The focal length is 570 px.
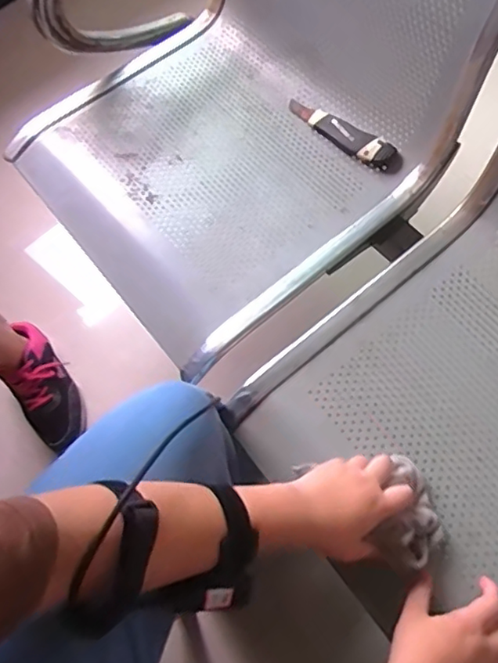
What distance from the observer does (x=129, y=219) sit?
0.818 m

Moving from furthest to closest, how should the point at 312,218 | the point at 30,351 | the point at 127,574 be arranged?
the point at 30,351
the point at 312,218
the point at 127,574

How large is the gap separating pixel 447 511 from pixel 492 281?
0.284m

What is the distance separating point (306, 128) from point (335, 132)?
0.049 metres

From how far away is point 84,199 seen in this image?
85.1 cm

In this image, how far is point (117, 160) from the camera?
87.1cm

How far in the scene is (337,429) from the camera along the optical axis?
675 millimetres

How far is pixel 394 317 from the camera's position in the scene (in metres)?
0.708

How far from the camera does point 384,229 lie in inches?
31.70

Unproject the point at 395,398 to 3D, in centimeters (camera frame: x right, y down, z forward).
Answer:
(17.3, 7.8, 67.8)

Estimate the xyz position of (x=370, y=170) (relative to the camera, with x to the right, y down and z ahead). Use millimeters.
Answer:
(176, -233, 797)

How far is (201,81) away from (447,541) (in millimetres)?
764

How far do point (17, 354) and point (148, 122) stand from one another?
1.566ft

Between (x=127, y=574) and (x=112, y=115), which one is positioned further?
(x=112, y=115)

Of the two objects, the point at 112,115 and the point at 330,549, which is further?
the point at 112,115

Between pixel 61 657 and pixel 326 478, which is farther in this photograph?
pixel 326 478

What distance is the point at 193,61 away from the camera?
3.083 ft

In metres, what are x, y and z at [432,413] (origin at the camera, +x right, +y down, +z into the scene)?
(0.215, 0.095, 0.670)

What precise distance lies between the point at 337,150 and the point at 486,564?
22.09 inches

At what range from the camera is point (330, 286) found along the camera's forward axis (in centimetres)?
76.7

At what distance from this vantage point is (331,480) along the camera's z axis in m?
0.559

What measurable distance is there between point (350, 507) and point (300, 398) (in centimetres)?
17.4

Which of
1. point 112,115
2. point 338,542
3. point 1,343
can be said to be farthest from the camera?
point 1,343
